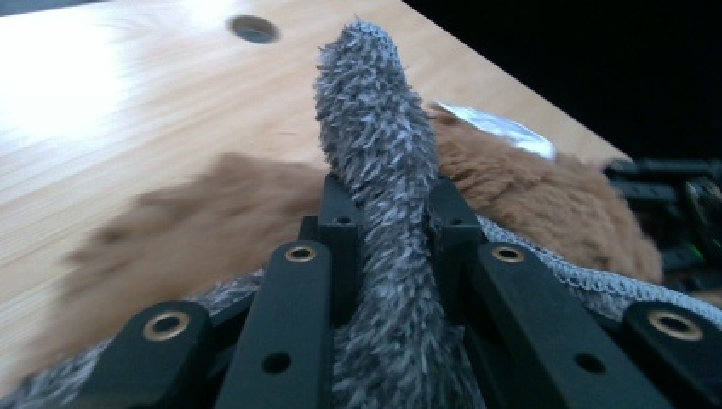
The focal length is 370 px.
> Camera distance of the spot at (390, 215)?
9.2 centimetres.
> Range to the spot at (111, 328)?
18.3 centimetres.
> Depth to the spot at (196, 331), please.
5.9 centimetres.
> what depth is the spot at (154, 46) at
31.4 centimetres.
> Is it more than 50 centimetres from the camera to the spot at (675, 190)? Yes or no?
No.
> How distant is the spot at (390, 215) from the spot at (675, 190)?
23.7 centimetres.
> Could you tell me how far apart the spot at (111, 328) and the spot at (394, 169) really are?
17.3 centimetres.
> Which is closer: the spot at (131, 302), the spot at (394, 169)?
The spot at (394, 169).
